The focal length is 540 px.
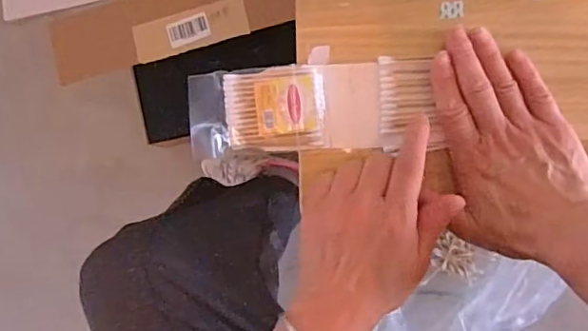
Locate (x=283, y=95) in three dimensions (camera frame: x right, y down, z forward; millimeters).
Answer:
(-8, -54, 417)

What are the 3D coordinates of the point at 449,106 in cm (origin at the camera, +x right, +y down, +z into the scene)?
(11.2, -4.3, 38.9)

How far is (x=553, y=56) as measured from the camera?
402 millimetres

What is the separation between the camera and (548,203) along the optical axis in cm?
35.3

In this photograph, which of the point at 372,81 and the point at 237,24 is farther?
the point at 237,24

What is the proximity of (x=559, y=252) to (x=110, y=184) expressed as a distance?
1.058 m

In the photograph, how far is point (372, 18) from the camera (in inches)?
16.57

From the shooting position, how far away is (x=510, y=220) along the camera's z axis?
1.197ft

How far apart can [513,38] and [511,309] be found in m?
0.581

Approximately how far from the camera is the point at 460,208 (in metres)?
0.368

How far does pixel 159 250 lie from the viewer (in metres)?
0.556

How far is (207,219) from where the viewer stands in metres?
0.677

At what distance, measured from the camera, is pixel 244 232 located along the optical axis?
0.655m

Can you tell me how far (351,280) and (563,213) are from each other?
14.3cm

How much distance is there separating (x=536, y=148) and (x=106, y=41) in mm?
1011

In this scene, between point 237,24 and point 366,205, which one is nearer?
point 366,205

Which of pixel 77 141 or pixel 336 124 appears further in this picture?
pixel 77 141

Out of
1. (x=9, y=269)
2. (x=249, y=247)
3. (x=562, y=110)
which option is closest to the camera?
(x=562, y=110)

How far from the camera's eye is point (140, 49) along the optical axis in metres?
0.737

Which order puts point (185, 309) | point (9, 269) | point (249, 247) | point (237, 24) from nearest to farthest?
1. point (185, 309)
2. point (249, 247)
3. point (237, 24)
4. point (9, 269)

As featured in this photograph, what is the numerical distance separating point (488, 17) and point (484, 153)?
10.9 cm

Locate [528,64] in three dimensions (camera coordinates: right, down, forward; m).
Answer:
(0.171, -0.074, 0.392)

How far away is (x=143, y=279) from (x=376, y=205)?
25.6 cm
